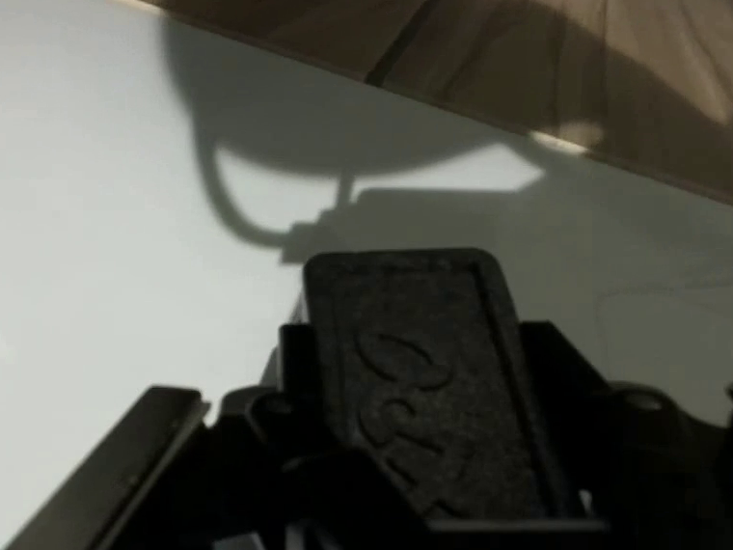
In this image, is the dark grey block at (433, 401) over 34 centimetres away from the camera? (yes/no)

no

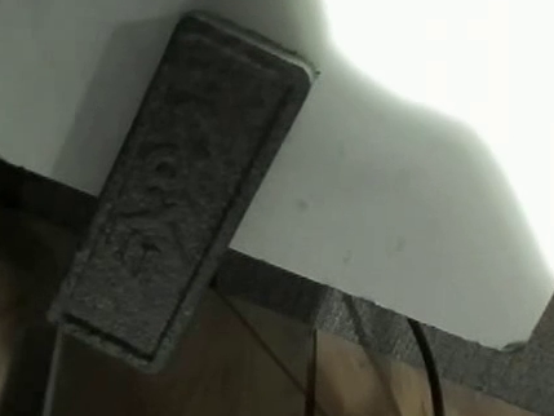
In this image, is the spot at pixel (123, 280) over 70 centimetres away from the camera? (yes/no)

no

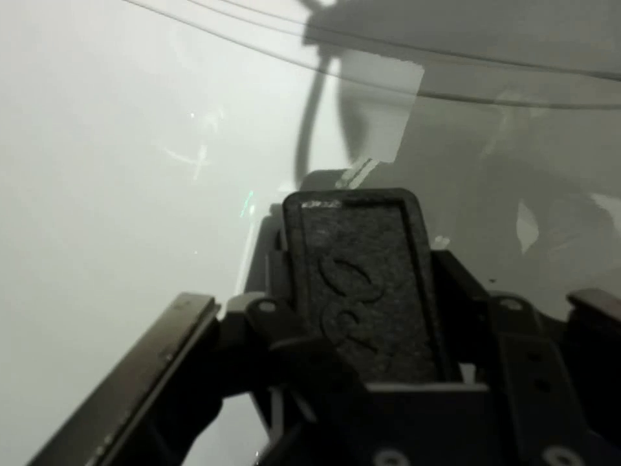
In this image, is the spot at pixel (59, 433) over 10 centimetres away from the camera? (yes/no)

no

